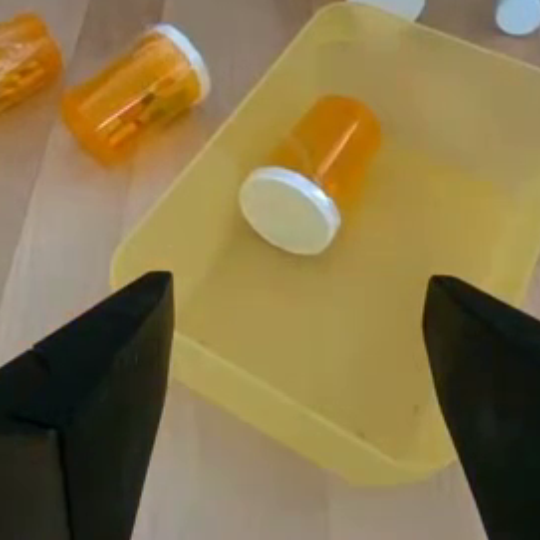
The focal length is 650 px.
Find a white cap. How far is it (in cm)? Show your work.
Position in the image: (287, 208)
Edge pixels: (244, 181), (332, 240)
Apparent size = √((332 - 244)² + (240 - 181)²) = 106 px
Physical size ≈ 4.6 cm
Distance = focal length · physical size / apparent size = 650 · 4.6 / 106 = 28.2 cm
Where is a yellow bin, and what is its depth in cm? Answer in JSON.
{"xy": [301, 351], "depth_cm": 27.1}
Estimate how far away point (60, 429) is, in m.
0.061
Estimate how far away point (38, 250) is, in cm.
29.9
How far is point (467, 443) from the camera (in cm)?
8.8
